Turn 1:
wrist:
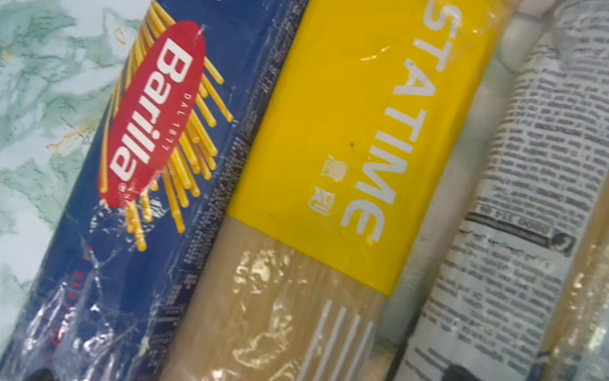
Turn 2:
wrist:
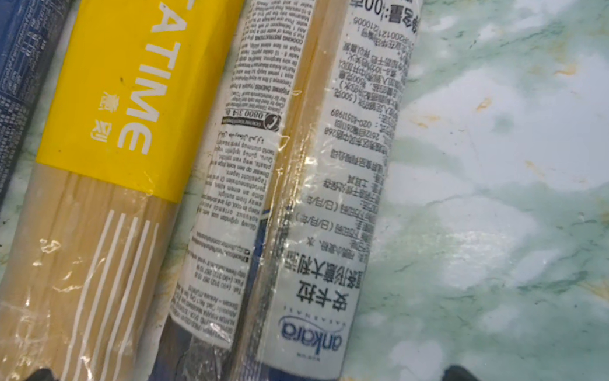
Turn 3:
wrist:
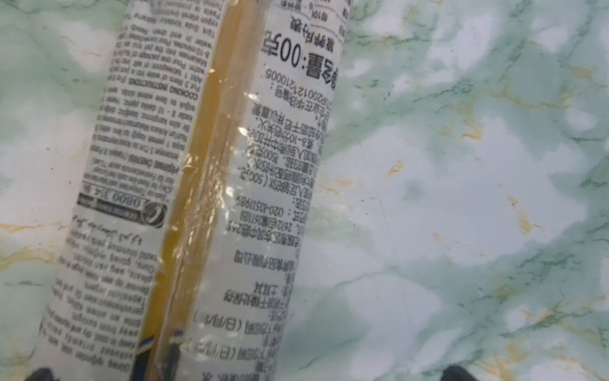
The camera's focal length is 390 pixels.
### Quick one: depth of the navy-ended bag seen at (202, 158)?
4.6 inches

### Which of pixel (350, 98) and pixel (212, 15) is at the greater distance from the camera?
pixel (350, 98)

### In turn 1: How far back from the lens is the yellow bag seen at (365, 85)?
6.5 inches

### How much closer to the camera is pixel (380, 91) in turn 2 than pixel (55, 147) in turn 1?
1.7 inches

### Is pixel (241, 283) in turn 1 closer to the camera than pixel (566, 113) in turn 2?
yep

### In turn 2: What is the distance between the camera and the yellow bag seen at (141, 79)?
6.8 inches

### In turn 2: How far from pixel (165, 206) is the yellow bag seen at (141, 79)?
2.2 inches

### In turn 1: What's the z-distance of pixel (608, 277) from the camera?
5.7 inches

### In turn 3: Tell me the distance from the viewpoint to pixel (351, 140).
6.6 inches

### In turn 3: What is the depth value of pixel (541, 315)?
7.4 inches

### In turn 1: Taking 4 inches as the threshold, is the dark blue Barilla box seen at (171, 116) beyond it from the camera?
yep

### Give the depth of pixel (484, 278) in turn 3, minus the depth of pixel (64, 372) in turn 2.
1.0 inches

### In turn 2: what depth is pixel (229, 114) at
6.8 inches

